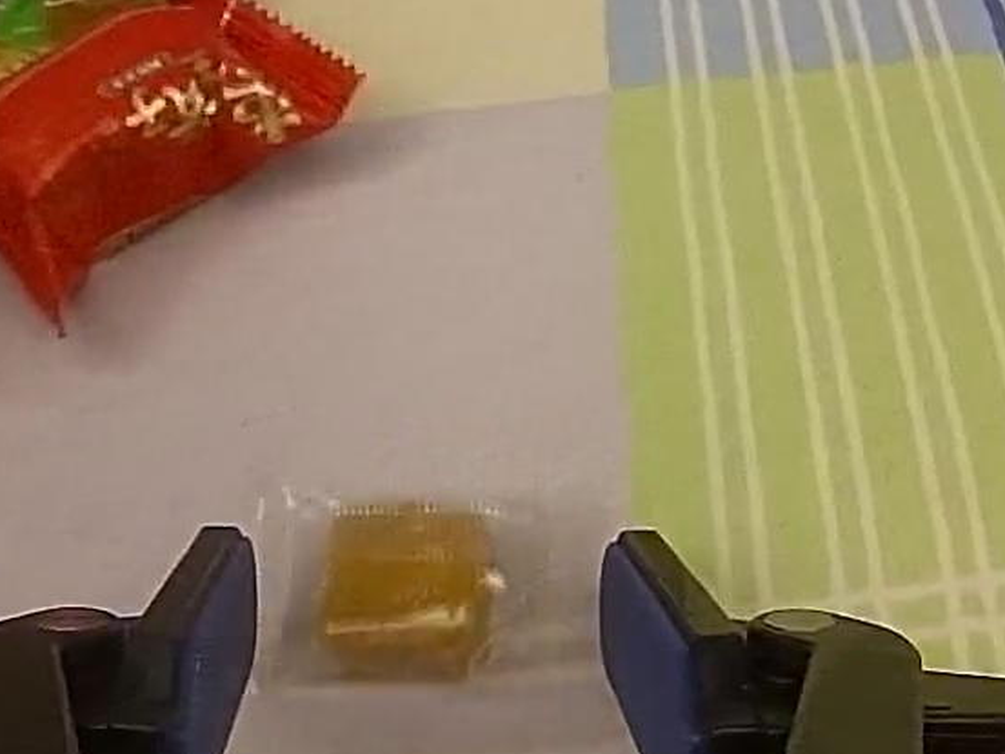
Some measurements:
Q: Disregarding distance from the camera, which is smaller: the red candy at pixel (179, 99) or the brown sweet at pixel (411, 573)?
A: brown sweet
Q: The brown sweet at pixel (411, 573) stays where it is. Does the red candy at pixel (179, 99) need to be moved left or right to reach it?
A: right
Q: Ignoring horizontal offset, is the red candy at pixel (179, 99) down or up from the brown sweet at pixel (411, 573) in the frame?
A: up
